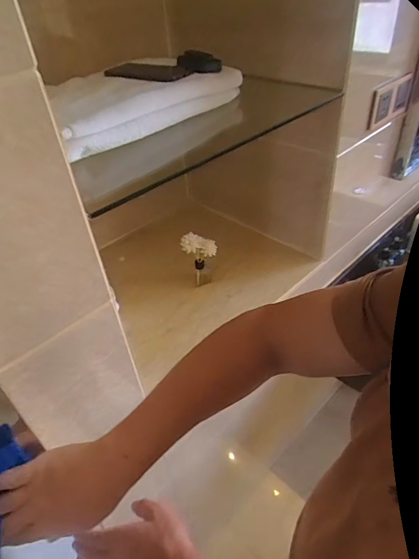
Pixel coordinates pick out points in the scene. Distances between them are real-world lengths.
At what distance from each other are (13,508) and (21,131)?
0.390m

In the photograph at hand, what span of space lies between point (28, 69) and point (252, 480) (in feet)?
4.858

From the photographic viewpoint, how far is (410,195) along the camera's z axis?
4.479ft

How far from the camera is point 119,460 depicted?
1.372 feet

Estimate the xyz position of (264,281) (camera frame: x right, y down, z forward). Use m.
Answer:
(0.176, 0.007, 1.255)

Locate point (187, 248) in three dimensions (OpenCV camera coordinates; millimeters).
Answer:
(-50, -70, 893)

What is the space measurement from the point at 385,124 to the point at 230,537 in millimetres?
1329

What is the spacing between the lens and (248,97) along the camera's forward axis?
2.624ft

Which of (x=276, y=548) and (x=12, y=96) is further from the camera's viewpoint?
(x=276, y=548)

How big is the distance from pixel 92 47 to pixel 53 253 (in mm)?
916

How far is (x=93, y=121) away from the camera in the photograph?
58.6 cm

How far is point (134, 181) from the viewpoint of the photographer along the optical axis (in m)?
0.696

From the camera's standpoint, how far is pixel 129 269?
39.95 inches

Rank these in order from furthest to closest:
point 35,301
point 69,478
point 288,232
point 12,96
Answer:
point 288,232, point 35,301, point 69,478, point 12,96

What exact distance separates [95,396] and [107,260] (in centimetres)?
48.7

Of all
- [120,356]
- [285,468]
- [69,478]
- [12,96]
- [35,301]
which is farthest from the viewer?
[285,468]

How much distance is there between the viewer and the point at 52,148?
0.417 meters

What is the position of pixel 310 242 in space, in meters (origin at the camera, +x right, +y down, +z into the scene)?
(0.343, -0.125, 1.345)

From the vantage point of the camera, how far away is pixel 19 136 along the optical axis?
38.6cm

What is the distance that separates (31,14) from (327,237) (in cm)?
106.9

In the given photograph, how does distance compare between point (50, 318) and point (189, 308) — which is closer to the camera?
point (50, 318)

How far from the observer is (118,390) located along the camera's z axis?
0.654 meters

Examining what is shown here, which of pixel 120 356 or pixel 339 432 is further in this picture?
pixel 339 432
